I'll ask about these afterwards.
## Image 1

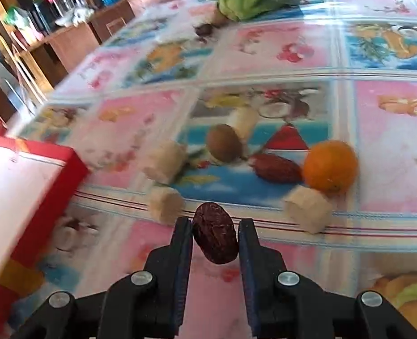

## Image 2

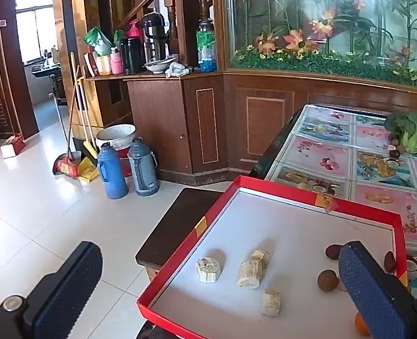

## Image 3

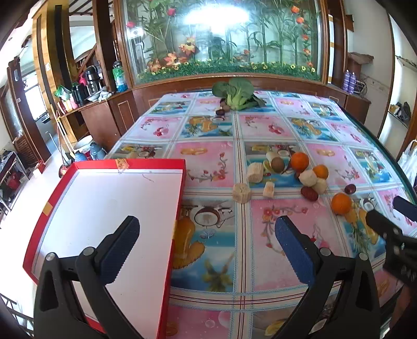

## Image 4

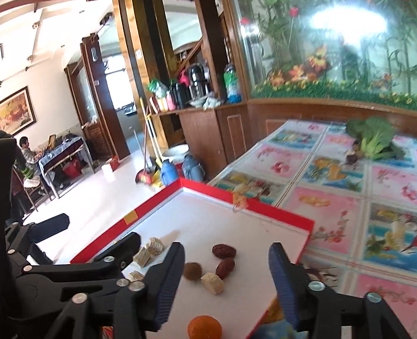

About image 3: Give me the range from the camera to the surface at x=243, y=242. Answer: 16.7 centimeters.
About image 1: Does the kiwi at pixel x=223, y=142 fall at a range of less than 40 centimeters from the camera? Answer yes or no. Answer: Yes.
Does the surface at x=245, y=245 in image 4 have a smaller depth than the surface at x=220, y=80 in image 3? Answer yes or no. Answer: Yes.
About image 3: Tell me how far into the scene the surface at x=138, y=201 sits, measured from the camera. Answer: 21.5 centimeters.
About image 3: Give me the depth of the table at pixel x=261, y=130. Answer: 34.4 centimeters.
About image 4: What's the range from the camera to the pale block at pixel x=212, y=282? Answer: 18.2 centimeters.
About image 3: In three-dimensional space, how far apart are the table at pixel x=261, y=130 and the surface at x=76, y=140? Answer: 201.7 centimeters.
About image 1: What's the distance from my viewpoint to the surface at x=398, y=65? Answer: 19.3 centimeters.
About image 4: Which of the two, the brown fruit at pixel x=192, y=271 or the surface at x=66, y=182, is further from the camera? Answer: The surface at x=66, y=182.
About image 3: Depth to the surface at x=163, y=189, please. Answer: 23.1 centimeters.
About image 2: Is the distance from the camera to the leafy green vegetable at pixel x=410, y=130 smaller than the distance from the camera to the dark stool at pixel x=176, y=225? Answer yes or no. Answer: Yes.
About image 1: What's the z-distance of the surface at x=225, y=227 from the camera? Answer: 11.5 centimeters.
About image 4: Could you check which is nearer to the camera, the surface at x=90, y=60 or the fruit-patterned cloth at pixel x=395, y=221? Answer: The fruit-patterned cloth at pixel x=395, y=221.
